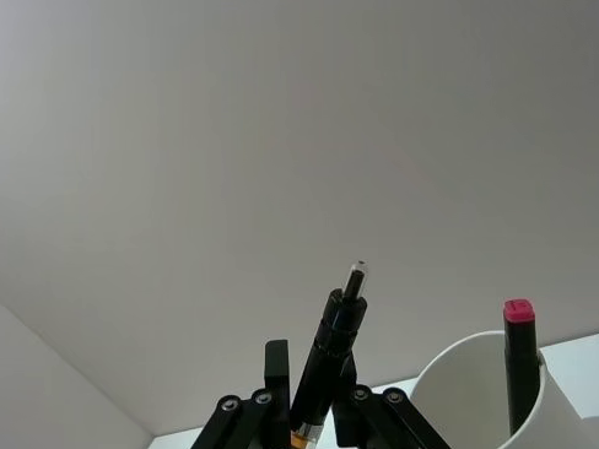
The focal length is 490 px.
3D distance between pixel 431,72 and pixel 48,337 = 31 inches
closer: pixel 48,337 or pixel 512,142 = pixel 512,142
pixel 92,368 distance to camera = 33 inches
distance between pixel 591,326 and pixel 512,142 = 7 inches
